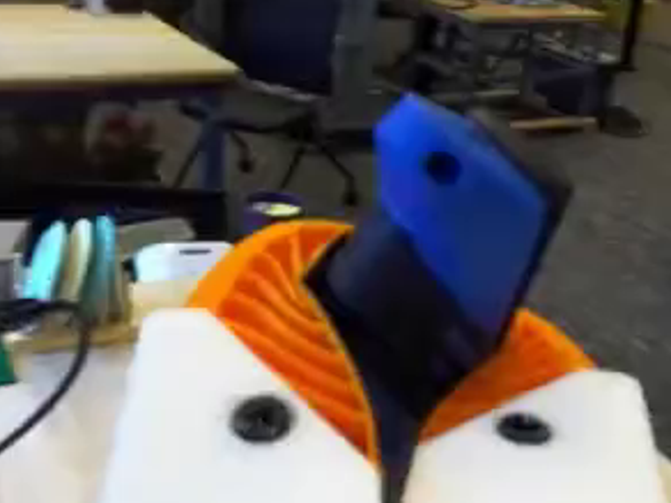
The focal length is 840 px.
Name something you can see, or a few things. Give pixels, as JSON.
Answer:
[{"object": "blue screwdriver", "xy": [446, 251]}]

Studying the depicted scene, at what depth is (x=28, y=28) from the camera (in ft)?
8.64

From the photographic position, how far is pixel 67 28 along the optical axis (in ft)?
8.81

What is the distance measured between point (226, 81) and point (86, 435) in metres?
1.78

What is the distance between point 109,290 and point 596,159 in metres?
4.12

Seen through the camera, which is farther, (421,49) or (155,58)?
(421,49)

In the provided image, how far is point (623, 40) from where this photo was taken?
6229 millimetres

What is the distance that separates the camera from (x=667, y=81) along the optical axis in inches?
253.48

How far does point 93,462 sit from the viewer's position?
2.376 feet

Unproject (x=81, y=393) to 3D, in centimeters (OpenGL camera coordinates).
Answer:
(-23.7, -13.3, -80.9)

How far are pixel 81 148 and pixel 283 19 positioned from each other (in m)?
1.00

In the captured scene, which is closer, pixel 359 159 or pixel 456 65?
pixel 359 159

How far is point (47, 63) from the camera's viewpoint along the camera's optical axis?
7.481 feet

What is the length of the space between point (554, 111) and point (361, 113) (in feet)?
4.64

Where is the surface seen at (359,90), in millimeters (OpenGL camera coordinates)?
(136, 900, -4643)

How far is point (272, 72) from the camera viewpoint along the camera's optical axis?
346.0cm

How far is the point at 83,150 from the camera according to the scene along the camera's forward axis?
293.0 centimetres

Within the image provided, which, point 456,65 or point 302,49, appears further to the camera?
point 456,65
